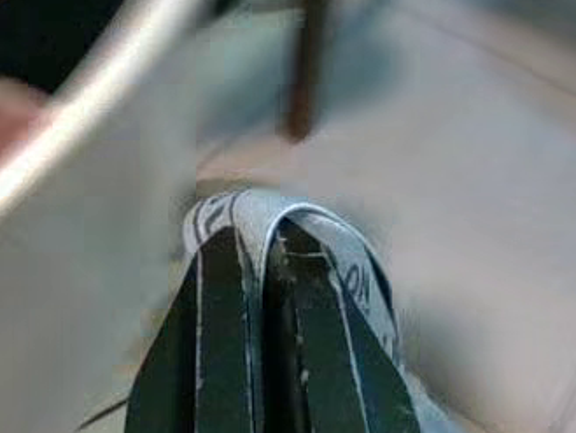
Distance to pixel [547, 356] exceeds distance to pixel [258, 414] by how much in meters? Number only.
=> 0.884
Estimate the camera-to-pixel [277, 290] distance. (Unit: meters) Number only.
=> 0.089
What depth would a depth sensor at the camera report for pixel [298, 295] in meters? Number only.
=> 0.084
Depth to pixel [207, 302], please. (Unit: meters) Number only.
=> 0.083
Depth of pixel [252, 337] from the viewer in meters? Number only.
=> 0.082
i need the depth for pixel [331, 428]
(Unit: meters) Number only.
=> 0.070
